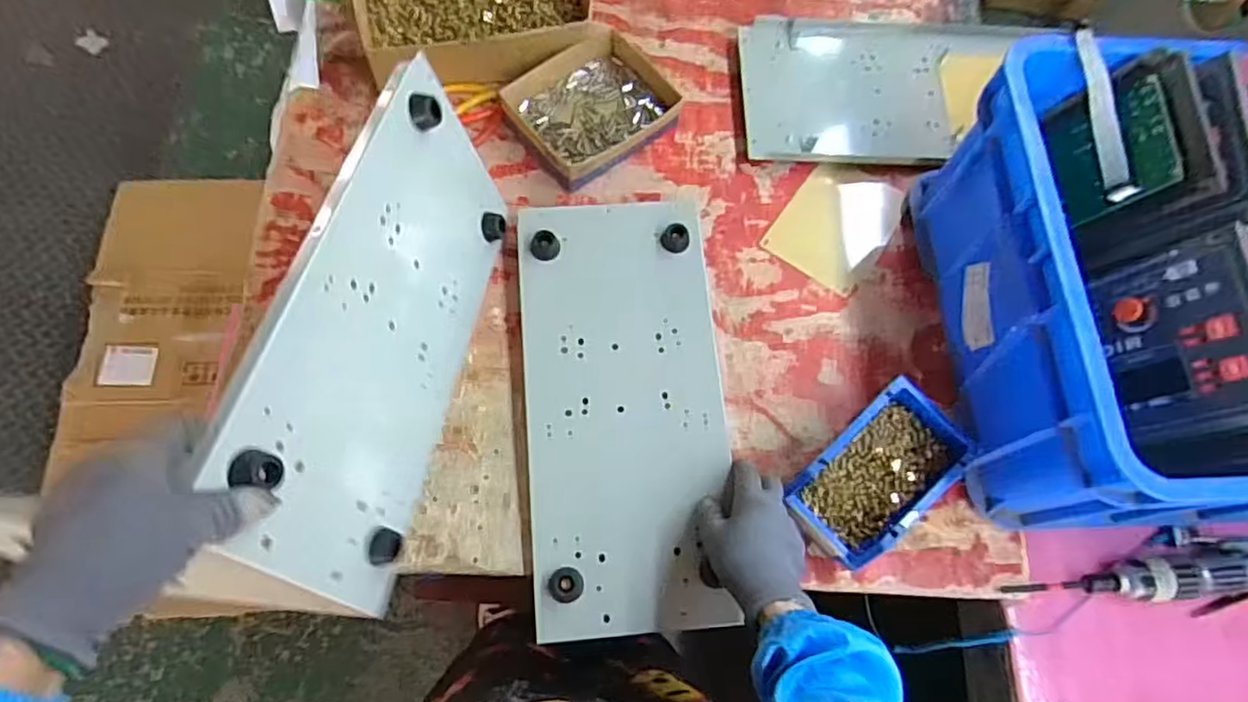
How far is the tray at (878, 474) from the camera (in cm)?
61.7
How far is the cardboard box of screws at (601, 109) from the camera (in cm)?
76.1
